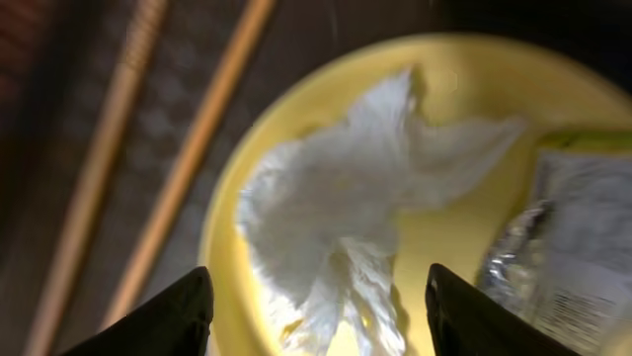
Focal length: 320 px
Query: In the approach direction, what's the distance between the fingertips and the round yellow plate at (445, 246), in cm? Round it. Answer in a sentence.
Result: The approach depth from the fingertips to the round yellow plate at (445, 246) is about 4cm.
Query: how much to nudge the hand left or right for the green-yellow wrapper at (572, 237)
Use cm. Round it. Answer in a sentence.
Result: The left/right gap between the gripper fingers and the green-yellow wrapper at (572, 237) measures 9cm to the right.
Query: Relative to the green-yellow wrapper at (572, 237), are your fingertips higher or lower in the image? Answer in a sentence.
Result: The fingertips are lower in the image.
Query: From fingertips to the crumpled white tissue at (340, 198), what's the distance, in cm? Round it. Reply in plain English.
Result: Straight-line range from the fingertips to the crumpled white tissue at (340, 198): 6cm.
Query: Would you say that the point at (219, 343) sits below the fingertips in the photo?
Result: Yes.
